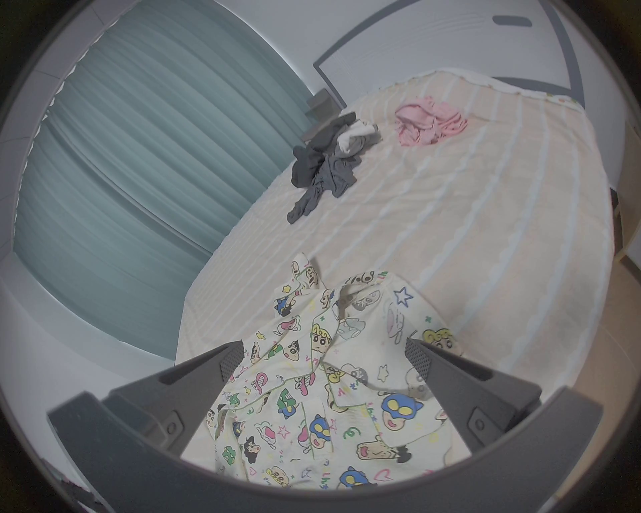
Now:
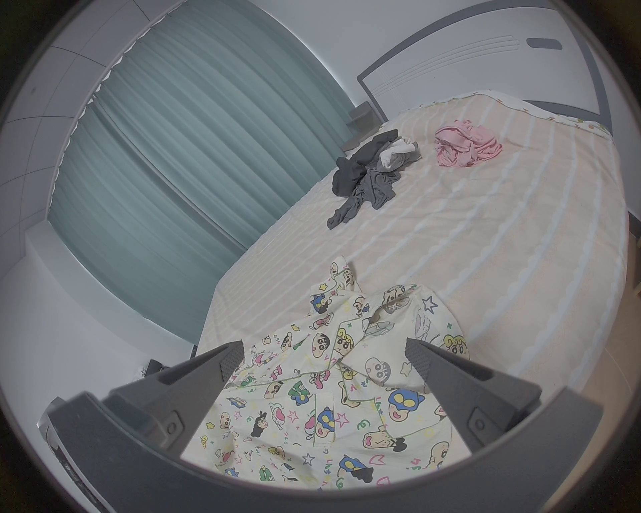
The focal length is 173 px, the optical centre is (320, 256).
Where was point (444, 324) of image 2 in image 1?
[422, 318]
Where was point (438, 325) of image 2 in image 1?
[414, 320]
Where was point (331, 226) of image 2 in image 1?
[291, 221]
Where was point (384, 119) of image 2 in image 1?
[343, 105]
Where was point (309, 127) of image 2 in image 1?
[267, 119]
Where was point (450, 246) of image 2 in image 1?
[419, 230]
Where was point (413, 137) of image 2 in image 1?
[373, 119]
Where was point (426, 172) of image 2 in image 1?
[387, 154]
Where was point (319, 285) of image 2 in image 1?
[282, 287]
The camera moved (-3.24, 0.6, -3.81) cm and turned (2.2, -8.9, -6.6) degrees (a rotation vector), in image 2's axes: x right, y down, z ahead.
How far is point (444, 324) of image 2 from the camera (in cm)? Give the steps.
Same point in image 1: (422, 318)
Lens distortion: too large to triangulate
Depth ≈ 20.5 cm
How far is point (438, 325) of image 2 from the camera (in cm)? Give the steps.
Same point in image 1: (414, 320)
Lens distortion: too large to triangulate
Depth ≈ 21.3 cm
